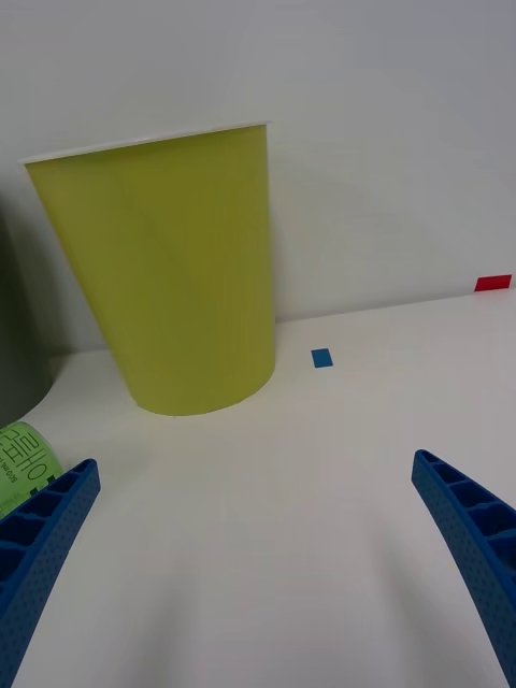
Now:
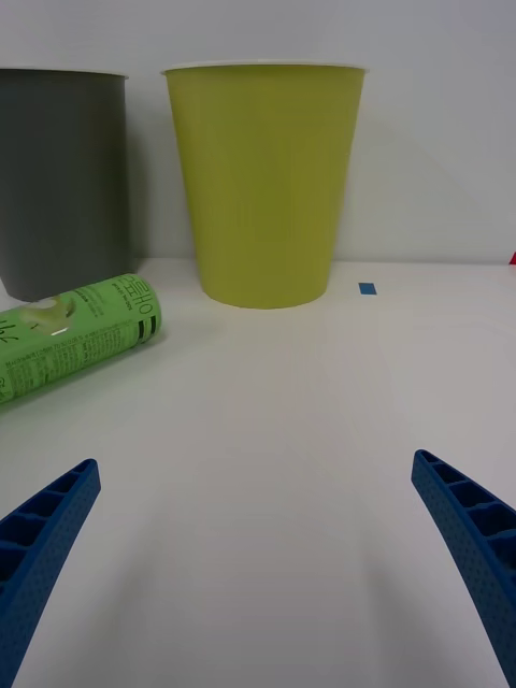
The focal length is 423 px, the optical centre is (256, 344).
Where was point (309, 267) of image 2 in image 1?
[246, 355]
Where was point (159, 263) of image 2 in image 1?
[82, 360]
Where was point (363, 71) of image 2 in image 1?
[264, 125]
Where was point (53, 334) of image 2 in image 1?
out of view
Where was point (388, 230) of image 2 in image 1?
[335, 279]
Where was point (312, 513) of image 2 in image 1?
out of view
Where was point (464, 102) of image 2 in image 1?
[391, 132]
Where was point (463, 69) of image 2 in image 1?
[382, 97]
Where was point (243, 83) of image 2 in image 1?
[111, 169]
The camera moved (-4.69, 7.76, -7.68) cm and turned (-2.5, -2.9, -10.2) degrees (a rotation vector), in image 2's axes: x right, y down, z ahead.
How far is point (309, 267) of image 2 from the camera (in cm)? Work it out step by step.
In image 1: (246, 355)
Lens distortion: small
With the camera's turn undone = (246, 355) rotated by (2.5, 2.9, 10.2) degrees = (267, 337)
Disparity in y = 337 - 267 = 70 px
Pixels from centre = 337 - 344 = -7 px
Depth = (focal length · move down - pixels from centre · move ahead) / disparity = (423 · 7.76 - (-7) · (-7.68)) / 70 = (3282.48 - 53.76) / 70 = 3228.72 / 70 = 46.1 cm
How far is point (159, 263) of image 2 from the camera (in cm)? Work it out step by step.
In image 1: (82, 360)
Lens distortion: small
With the camera's turn undone = (82, 360) rotated by (2.5, 2.9, 10.2) degrees = (108, 313)
Disparity in x = 108 - 159 = -51 px
Pixels from centre = 108 - 256 = -148 px
Depth = (focal length · move right - pixels from centre · move ahead) / disparity = (423 · (-4.69) - (-148) · (-7.68)) / (-51) = (-1983.87 - 1136.64) / (-51) = -3120.51 / (-51) = 61.2 cm
